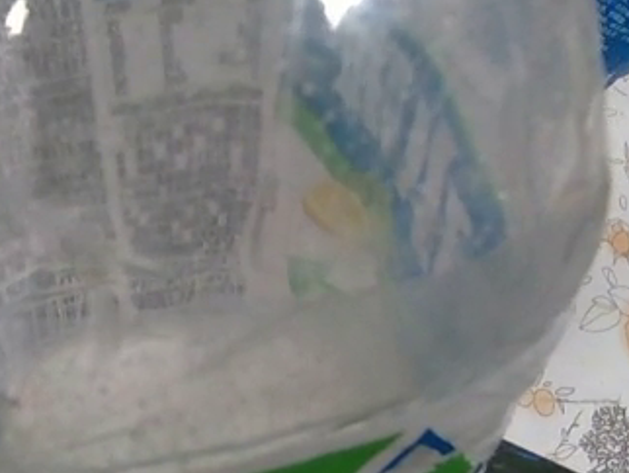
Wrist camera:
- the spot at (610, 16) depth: 27 centimetres
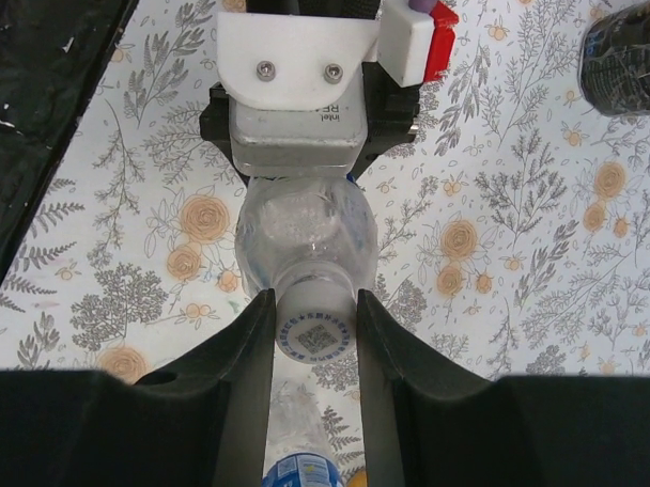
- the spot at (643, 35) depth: 34 centimetres
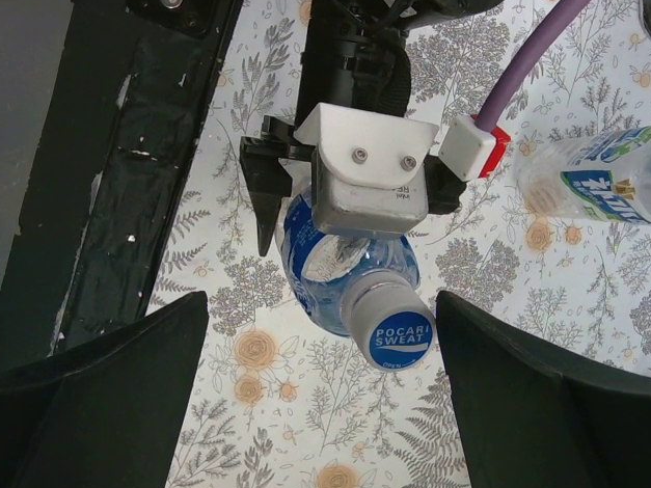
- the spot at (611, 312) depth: 44 centimetres
